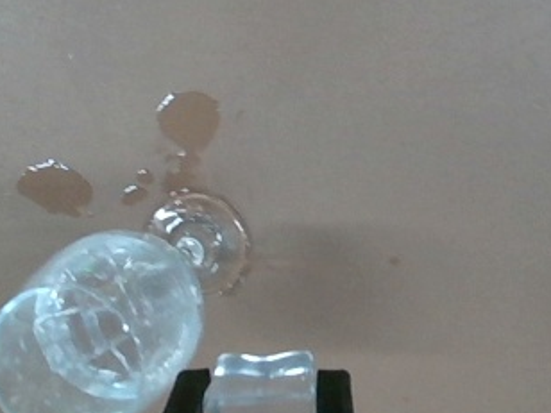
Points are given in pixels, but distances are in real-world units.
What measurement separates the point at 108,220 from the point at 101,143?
0.167 ft

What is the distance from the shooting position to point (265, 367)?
0.166 m

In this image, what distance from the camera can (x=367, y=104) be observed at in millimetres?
426

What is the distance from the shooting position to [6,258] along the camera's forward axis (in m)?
0.480

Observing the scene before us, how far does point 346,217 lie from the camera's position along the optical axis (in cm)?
44.0

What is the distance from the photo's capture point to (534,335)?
435mm

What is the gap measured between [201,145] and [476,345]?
0.712ft

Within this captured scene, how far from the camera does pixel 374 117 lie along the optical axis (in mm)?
426

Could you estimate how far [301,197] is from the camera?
1.451ft

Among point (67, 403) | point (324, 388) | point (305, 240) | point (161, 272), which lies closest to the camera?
point (324, 388)

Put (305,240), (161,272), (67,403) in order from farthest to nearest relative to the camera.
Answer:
(305,240)
(161,272)
(67,403)

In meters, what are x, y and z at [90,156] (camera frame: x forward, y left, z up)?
(0.458, 0.121, 0.034)

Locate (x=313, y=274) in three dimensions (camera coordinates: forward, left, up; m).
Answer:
(0.450, -0.025, -0.043)

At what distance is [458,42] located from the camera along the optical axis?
1.347 ft

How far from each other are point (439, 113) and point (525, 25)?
7.3cm

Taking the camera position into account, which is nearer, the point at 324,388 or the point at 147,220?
the point at 324,388

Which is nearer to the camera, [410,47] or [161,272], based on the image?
[161,272]

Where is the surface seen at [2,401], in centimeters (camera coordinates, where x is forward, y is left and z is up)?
(27.5, 10.4, -7.4)

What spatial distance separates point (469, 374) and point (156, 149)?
24.8 centimetres

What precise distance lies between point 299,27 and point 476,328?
0.721 ft

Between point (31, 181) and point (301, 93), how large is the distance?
0.623 ft

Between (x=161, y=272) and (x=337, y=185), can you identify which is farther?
(x=337, y=185)

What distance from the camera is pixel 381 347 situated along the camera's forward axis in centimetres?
45.1
